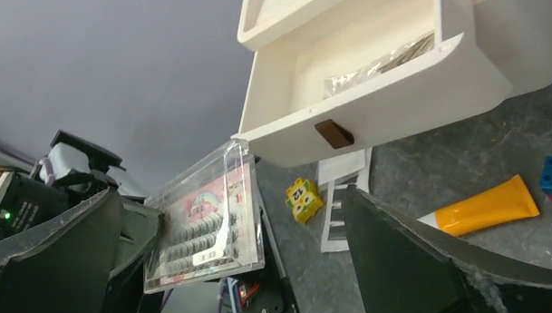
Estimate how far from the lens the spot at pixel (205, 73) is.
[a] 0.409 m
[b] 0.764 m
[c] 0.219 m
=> b
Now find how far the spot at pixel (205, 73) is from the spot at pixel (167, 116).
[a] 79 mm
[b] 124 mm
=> b
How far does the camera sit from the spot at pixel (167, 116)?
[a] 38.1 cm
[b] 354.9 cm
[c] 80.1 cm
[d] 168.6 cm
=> c
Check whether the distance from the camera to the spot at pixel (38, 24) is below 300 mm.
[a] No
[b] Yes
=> a
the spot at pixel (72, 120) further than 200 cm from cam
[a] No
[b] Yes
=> a
